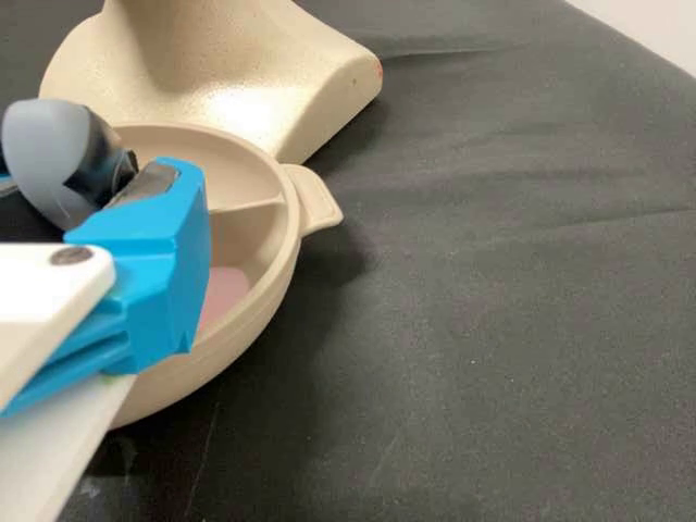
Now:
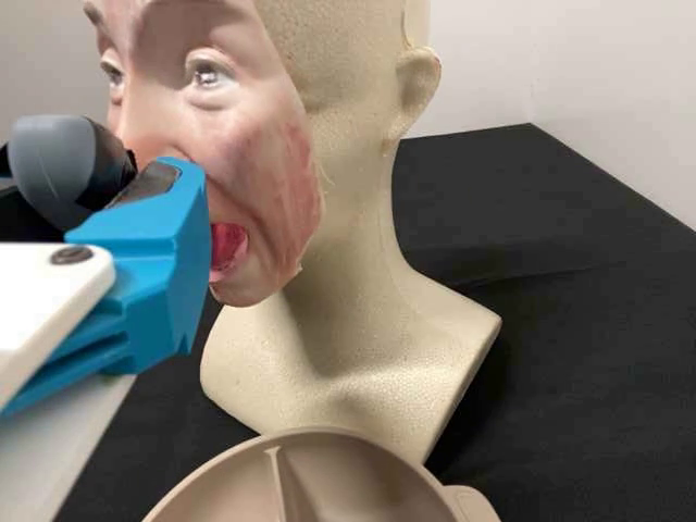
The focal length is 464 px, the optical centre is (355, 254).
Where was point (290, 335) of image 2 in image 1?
[127, 44]
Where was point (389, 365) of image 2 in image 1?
[239, 74]
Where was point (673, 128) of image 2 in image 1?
out of view
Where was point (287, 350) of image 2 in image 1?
[124, 64]
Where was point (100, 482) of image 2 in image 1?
out of view
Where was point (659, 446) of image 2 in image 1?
[512, 170]
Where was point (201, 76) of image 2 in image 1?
out of view
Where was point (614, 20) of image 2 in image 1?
out of view
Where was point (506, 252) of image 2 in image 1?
[409, 37]
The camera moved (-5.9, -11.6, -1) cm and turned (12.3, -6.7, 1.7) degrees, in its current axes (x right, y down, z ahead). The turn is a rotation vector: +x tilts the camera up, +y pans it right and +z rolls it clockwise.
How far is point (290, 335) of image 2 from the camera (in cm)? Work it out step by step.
Same point in image 1: (127, 44)
Lens distortion: small
Corrected for the turn = (127, 44) rotated by (-12.3, 6.7, -1.7) degrees = (199, 167)
Parallax in y = 167 - 335 = -168 px
Pixels from centre = 167 - 254 = -87 px
Depth = (focal length * move down - pixels from centre * move ahead) / parallax = (464 * (-11.6) - (-87) * (-1)) / (-168) = (-5382.4 - 87) / (-168) = -5469.4 / (-168) = 32.6 cm
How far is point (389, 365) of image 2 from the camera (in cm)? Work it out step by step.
Same point in image 1: (239, 74)
Lens distortion: small
Corrected for the turn = (239, 74) rotated by (-12.3, 6.7, -1.7) degrees = (297, 186)
Parallax in y = 186 - 365 = -179 px
Pixels from centre = 186 - 254 = -68 px
Depth = (focal length * move down - pixels from centre * move ahead) / parallax = (464 * (-11.6) - (-68) * (-1)) / (-179) = (-5382.4 - 68) / (-179) = -5450.4 / (-179) = 30.4 cm
